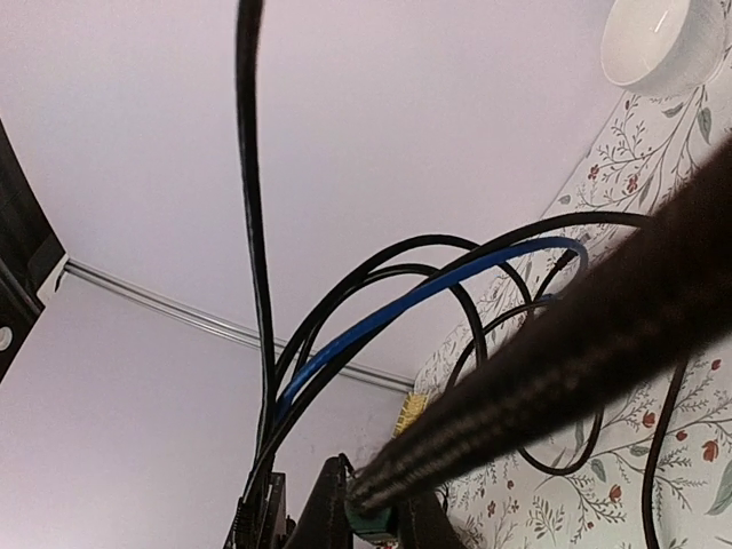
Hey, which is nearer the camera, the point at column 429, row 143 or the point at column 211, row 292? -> point at column 429, row 143
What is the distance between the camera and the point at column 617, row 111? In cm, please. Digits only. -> 31.5
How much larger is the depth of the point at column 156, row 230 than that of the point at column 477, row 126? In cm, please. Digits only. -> 26.8
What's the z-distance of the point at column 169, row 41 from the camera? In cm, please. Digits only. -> 36.1
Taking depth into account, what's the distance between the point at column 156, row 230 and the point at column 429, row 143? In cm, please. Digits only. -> 52.4
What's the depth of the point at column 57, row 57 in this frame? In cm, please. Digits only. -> 38.0
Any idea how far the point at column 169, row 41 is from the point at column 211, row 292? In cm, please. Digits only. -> 52.7
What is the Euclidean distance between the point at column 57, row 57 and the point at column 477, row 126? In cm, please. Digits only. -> 58.8
